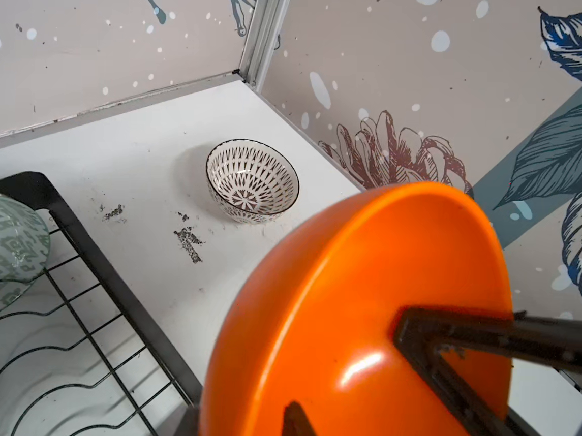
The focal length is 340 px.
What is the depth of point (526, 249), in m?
0.473
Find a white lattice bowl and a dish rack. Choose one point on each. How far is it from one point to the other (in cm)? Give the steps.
White lattice bowl: at (254, 187), depth ≈ 45.7 cm
Dish rack: at (31, 405), depth ≈ 25.5 cm
Gap across the image ≈ 24.4 cm
Depth gap = 45.7 − 25.5 = 20.2 cm
Straight-line distance = √(gap across the image² + depth gap²) = √(24.4² + 20.2²) = 31.7 cm
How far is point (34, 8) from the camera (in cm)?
38.3
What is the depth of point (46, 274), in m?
0.312
